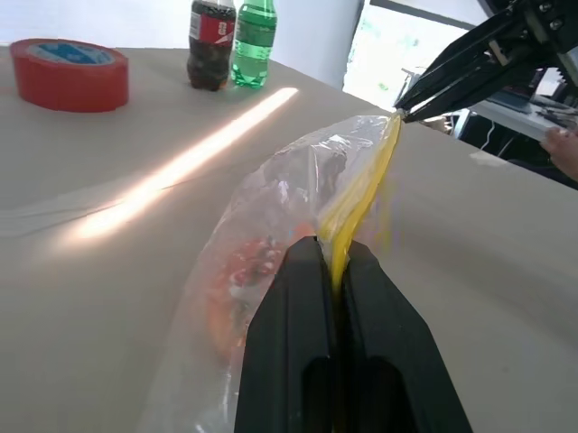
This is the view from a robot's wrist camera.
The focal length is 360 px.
How far back from the lens is pixel (x=224, y=134)? In centimetres, please. Number only.
Answer: 40.3
How far back from the lens is pixel (x=237, y=164)? In centimetres, please. Number only.
Answer: 34.7
How far back from the lens is pixel (x=191, y=189)? In centimetres, please. Number only.
Answer: 29.3
How far back from the lens is pixel (x=199, y=34)? In centimetres, please. Number only.
Answer: 46.9
How far back from the lens is pixel (x=387, y=286)? In centimetres, please. Number only.
Answer: 7.1
How far back from the lens is pixel (x=256, y=48)? In centimetres, please. Number only.
Answer: 54.4
Need depth of pixel (x=262, y=311) from the camera. In centimetres, please. Number only.
Answer: 6.8
